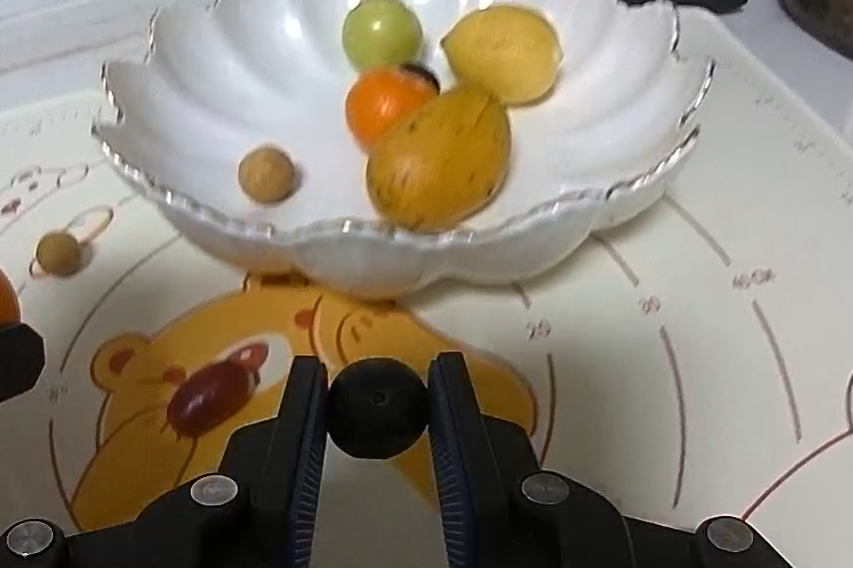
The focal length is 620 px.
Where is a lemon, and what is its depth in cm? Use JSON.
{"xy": [502, 48], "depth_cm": 30.2}
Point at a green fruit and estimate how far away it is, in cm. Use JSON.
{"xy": [380, 35], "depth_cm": 34.4}
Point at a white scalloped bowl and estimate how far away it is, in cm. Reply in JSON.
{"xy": [253, 71], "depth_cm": 36.1}
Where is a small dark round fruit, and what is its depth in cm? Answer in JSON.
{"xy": [375, 399], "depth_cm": 11.5}
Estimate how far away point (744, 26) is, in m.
0.430
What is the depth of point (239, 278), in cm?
26.5
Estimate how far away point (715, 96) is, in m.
0.348
